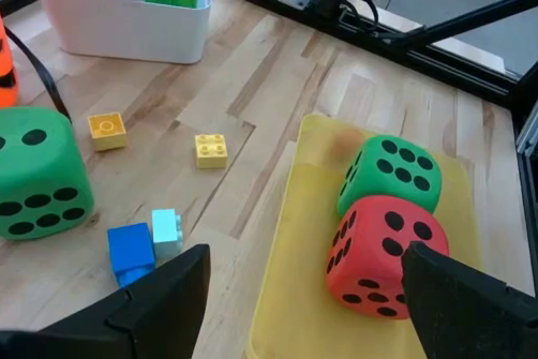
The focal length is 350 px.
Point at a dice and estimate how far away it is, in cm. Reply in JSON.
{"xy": [19, 177], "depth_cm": 24.1}
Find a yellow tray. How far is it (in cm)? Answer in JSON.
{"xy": [317, 344], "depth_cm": 29.7}
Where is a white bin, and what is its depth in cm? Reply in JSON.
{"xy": [115, 28], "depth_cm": 41.3}
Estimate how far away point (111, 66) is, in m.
0.438
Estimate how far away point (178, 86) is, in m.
0.445
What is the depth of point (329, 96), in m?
0.501
